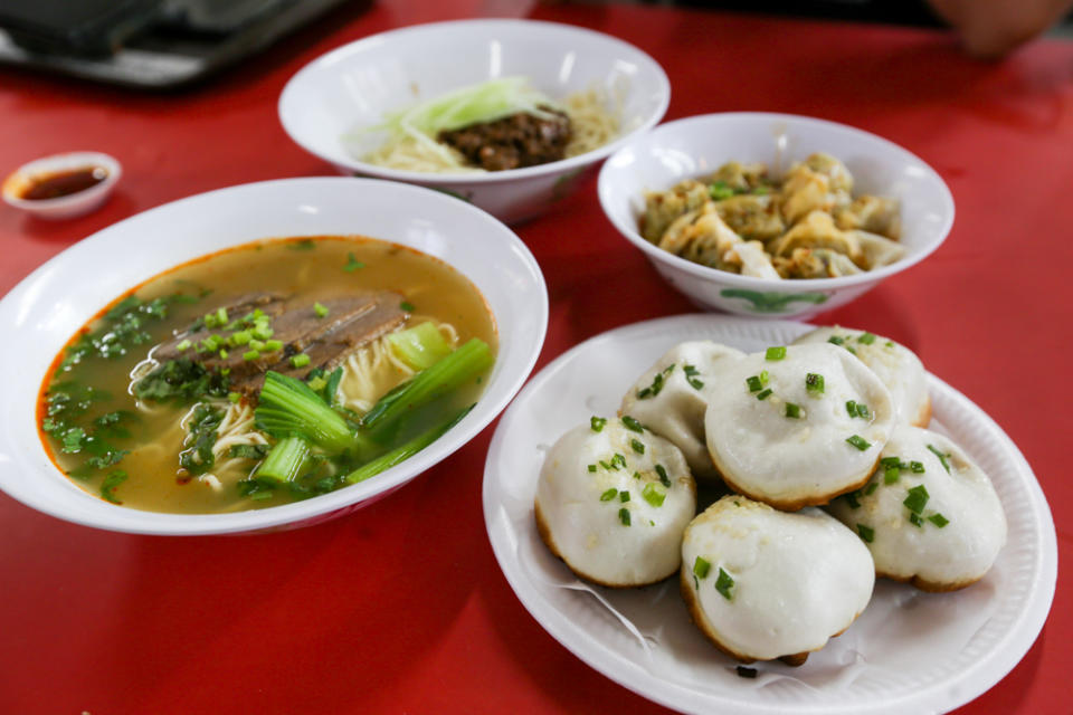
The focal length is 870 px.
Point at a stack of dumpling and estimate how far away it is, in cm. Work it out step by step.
Pixel: (774, 488)
Endpoints: (539, 492), (991, 488)
Apparent span = sqrt((991 - 539)^2 + (492 - 488)^2) = 452 px
Physical span ≈ 13.7 cm
Depth = focal length * physical span / apparent span = 870 * 13.7 / 452 = 26.4 cm
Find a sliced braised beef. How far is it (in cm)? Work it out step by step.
Pixel: (293, 331)
Endpoints: (157, 360), (402, 311)
Apparent span = sqrt((402 - 157)^2 + (360 - 311)^2) = 250 px
Physical span ≈ 9.8 cm
Depth = focal length * physical span / apparent span = 870 * 9.8 / 250 = 34.1 cm
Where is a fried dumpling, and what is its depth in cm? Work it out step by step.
Pixel: (771, 580)
Endpoints: (682, 564), (870, 593)
Apparent span = sqrt((870 - 682)^2 + (593 - 564)^2) = 190 px
Physical span ≈ 5.4 cm
Depth = focal length * physical span / apparent span = 870 * 5.4 / 190 = 24.7 cm
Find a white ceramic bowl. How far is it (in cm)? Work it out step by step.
Pixel: (464, 64)
Endpoints: (279, 101), (668, 94)
Apparent span = sqrt((668 - 279)^2 + (101 - 94)^2) = 389 px
Physical span ≈ 22.0 cm
Depth = focal length * physical span / apparent span = 870 * 22.0 / 389 = 49.2 cm
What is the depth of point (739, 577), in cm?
24.6
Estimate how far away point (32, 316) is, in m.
0.32
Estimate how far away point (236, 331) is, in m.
0.34
